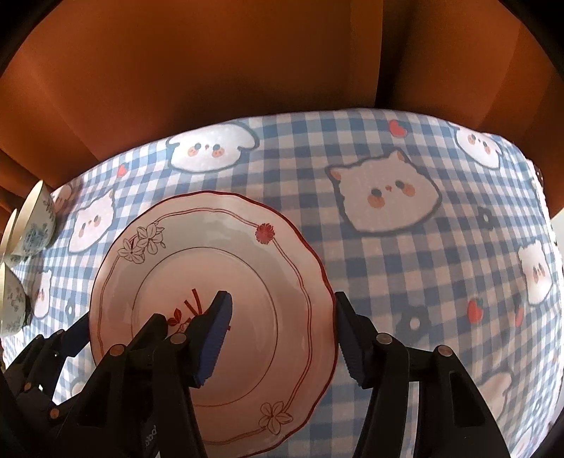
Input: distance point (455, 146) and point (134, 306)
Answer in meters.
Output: 0.356 m
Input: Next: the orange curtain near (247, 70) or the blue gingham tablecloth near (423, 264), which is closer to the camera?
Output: the blue gingham tablecloth
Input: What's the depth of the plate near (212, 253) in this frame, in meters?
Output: 0.137 m
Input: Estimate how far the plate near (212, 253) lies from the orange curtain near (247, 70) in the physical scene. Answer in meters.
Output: 0.181 m
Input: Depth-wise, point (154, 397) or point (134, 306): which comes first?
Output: point (154, 397)
